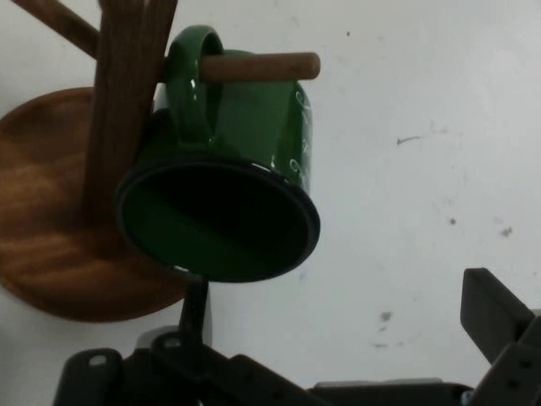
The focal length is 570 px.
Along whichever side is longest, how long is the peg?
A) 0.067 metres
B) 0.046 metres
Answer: B
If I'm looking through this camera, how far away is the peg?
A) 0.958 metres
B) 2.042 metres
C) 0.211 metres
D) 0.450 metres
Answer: C
